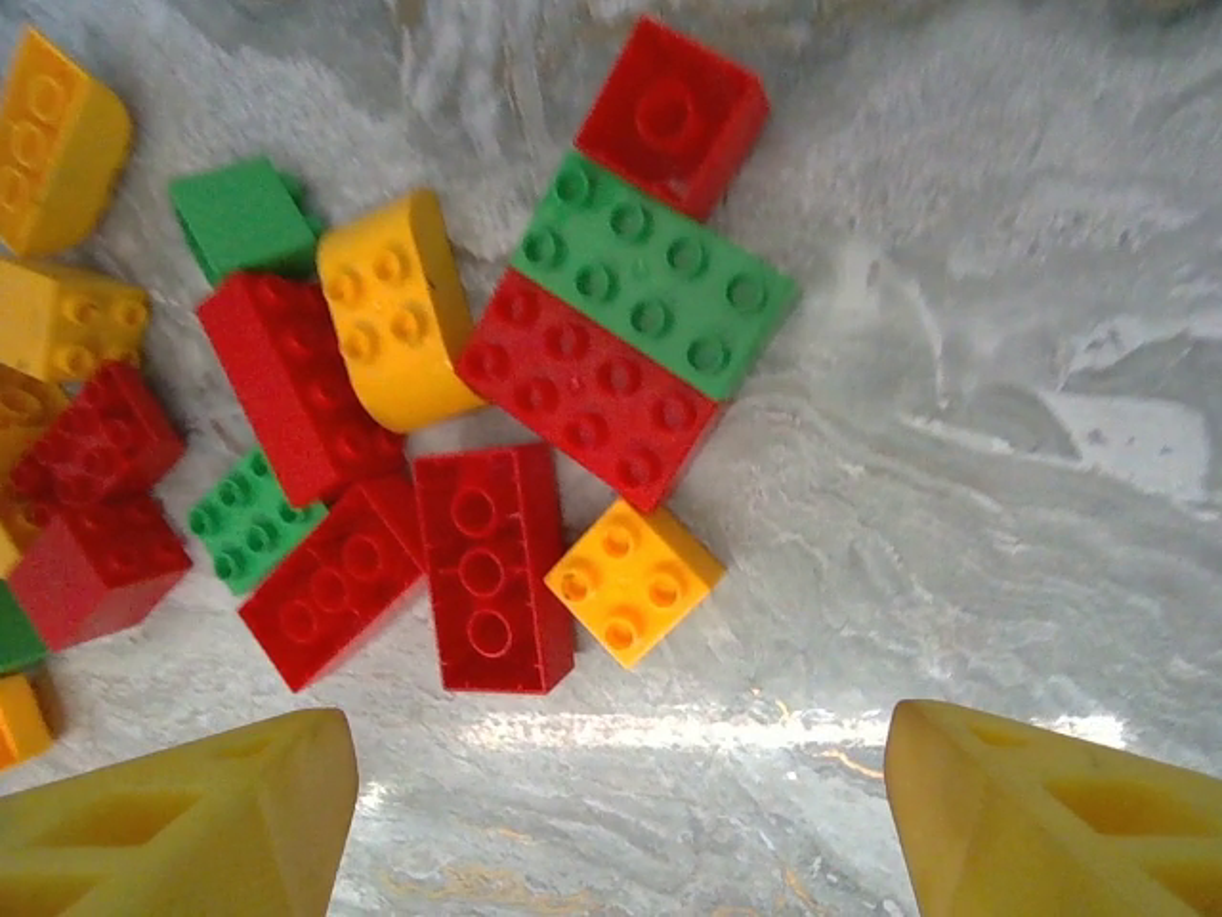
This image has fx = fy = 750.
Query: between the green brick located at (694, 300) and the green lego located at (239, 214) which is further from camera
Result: The green lego
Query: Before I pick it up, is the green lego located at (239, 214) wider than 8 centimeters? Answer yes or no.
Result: No
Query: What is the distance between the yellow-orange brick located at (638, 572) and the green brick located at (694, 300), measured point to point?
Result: 6.6 centimeters
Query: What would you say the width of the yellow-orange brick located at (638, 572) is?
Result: 3.5 centimeters
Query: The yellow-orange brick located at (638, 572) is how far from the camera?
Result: 18.3 centimeters
